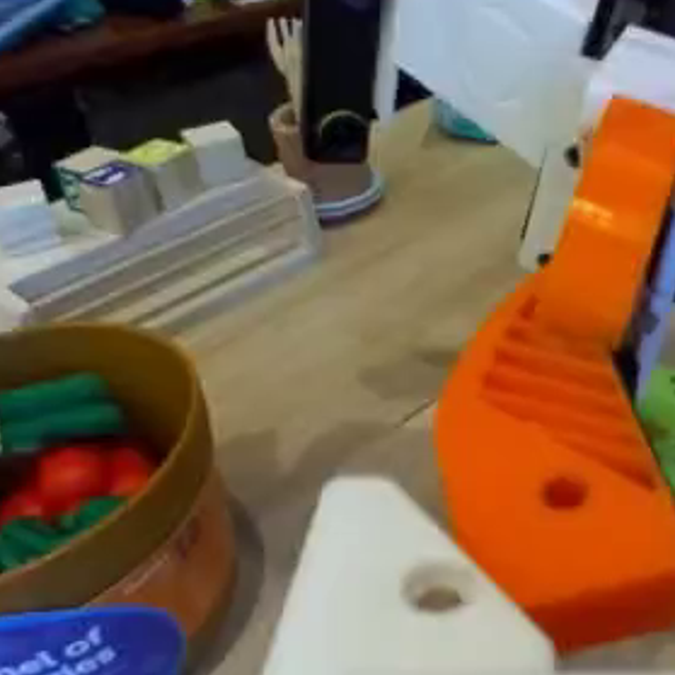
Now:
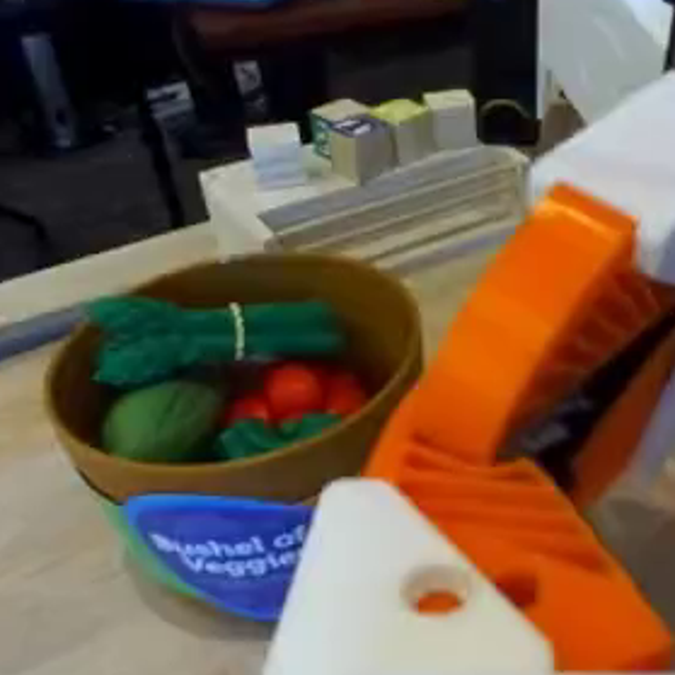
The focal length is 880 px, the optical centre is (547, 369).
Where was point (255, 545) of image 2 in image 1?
[43, 660]
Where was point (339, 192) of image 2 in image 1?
[101, 248]
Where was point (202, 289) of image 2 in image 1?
out of view
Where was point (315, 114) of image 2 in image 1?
[62, 167]
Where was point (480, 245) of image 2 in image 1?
[270, 282]
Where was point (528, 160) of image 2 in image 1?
[307, 187]
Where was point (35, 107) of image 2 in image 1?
out of view
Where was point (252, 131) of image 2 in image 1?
out of view
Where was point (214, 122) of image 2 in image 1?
out of view
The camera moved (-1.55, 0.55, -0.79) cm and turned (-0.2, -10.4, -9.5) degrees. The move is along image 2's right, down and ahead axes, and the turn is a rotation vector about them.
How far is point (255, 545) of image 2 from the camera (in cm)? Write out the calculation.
Same point in image 1: (43, 660)
Lens distortion: small
With the camera's turn undone = (43, 660) rotated by (0.2, 10.4, 9.5) degrees = (201, 565)
Parallax in x = 201 − 255 = -54 px
Pixels from centre = 201 − 547 = -346 px
Depth = (focal length × move right − pixels from centre × move ahead) / parallax = (880 × (-1.55) − (-346) × (-0.79)) / (-54) = (-1364 − 273.34) / (-54) = -1637.34 / (-54) = 30.3 cm
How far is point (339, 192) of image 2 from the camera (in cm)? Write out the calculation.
Same point in image 1: (101, 248)
Lens distortion: small
With the camera's turn undone = (101, 248) rotated by (0.2, 10.4, 9.5) degrees = (310, 199)
Parallax in x = 310 − 339 = -29 px
Pixels from centre = 310 − 547 = -237 px
Depth = (focal length × move right − pixels from centre × move ahead) / parallax = (880 × (-1.55) − (-237) × (-0.79)) / (-29) = (-1364 − 187.23) / (-29) = -1551.23 / (-29) = 53.5 cm
